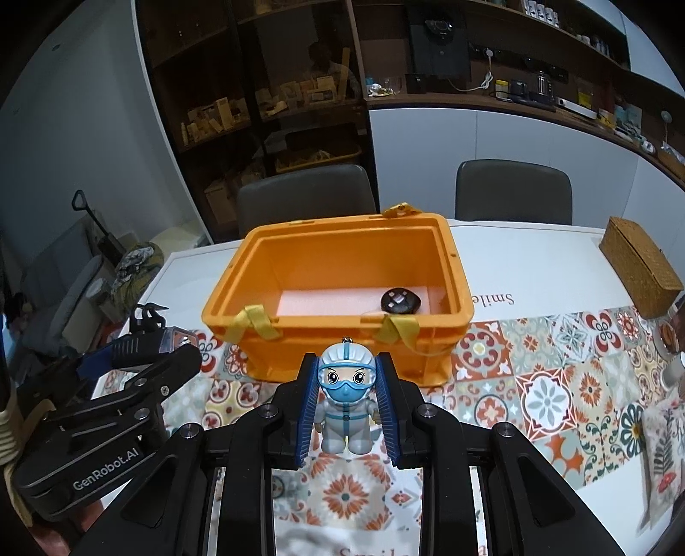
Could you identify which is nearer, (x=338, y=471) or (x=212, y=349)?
(x=338, y=471)

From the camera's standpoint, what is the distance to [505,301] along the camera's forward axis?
397 mm

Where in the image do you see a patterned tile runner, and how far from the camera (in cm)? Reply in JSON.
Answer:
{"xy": [548, 393], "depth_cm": 27.4}

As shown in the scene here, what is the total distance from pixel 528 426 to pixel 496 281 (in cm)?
26.9

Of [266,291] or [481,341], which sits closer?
[481,341]

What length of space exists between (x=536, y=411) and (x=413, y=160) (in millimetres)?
868

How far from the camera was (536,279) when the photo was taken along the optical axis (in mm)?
418

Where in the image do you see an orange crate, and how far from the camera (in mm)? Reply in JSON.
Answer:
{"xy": [453, 265], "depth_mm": 270}

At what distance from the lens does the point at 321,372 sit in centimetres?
10.4

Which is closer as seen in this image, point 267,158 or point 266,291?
point 266,291

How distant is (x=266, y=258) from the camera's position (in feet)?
1.345

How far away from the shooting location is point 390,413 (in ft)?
0.253

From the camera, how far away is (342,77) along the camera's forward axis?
28.35 inches

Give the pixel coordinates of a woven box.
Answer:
(640,265)

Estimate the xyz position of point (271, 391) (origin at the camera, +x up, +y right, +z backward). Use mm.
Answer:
(-140, -109, -356)

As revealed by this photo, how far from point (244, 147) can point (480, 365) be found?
1594mm

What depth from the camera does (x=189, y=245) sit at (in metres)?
1.240

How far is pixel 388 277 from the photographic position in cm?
42.3

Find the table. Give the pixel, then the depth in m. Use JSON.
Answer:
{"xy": [535, 257], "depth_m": 0.459}

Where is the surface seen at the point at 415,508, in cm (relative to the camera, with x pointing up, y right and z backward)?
(-24.3, 7.9, -21.9)

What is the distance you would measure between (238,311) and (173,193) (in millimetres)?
1543
